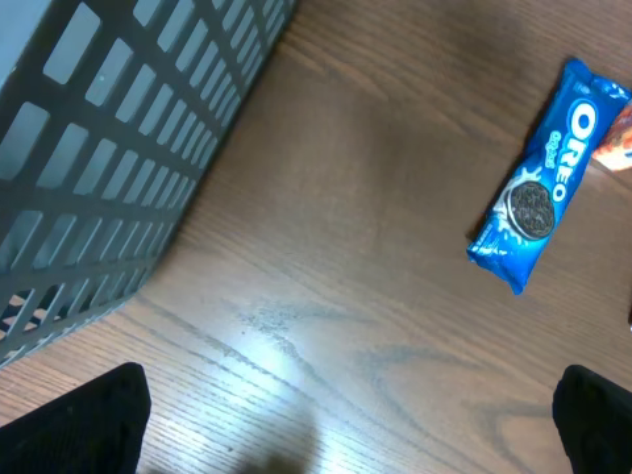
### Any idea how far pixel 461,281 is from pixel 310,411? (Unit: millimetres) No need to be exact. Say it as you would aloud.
One hundred seventy-one millimetres.

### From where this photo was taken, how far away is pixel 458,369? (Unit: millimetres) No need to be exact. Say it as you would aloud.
Three hundred fifty-seven millimetres.

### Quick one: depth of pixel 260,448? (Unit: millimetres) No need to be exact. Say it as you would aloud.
Three hundred sixty-seven millimetres.

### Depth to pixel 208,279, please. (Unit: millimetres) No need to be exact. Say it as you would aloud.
Three hundred seventy-six millimetres.

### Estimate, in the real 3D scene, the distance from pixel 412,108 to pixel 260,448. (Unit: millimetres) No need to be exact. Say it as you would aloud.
Three hundred twenty-one millimetres.

